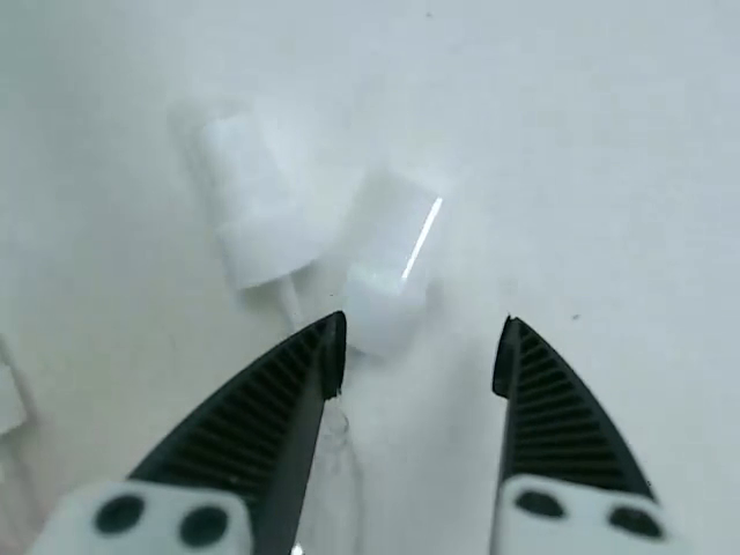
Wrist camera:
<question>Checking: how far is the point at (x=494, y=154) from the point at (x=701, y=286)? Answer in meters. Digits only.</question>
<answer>0.072</answer>
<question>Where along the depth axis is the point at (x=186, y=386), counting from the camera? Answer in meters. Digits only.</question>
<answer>0.169</answer>
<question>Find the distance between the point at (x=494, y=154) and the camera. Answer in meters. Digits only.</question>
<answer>0.147</answer>
